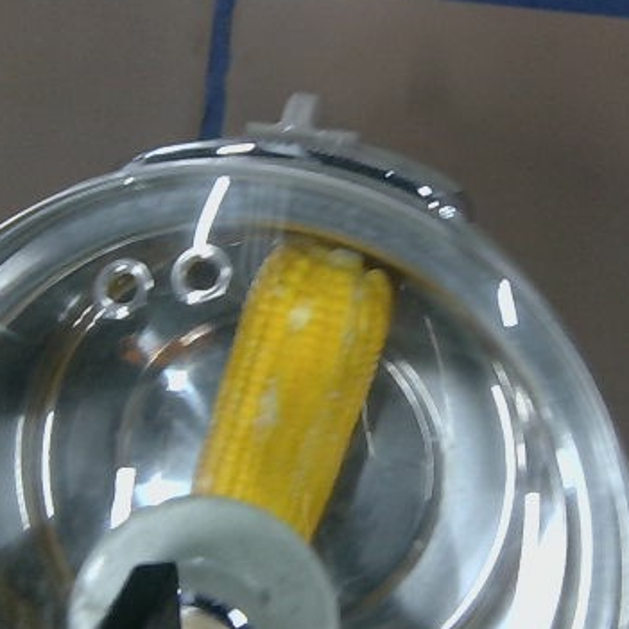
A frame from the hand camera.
lateral gap to the lid at x=144, y=343:
left 10 centimetres
the corn at x=316, y=312 position wrt fingertips:
left 3 centimetres, up 4 centimetres and forward 12 centimetres
axial distance tip to the lid at x=144, y=343:
16 centimetres
EE-frame vertical error the lid at x=144, y=343:
up 2 centimetres
